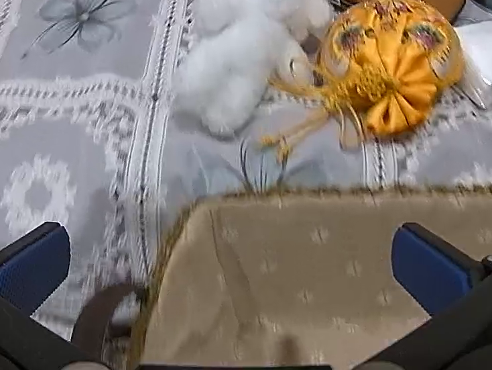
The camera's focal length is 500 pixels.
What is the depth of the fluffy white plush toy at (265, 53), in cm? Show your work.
True span ≈ 6.7 cm
Edge pixels: (196, 29), (310, 70)
Span in the image = sqrt((310 - 196)^2 + (70 - 29)^2) = 121 px
Distance from the camera = focal length * true span / span in the image = 500 * 6.7 / 121 = 27.7 cm
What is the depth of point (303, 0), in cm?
28.1
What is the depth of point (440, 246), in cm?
11.2
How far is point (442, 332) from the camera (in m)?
0.068
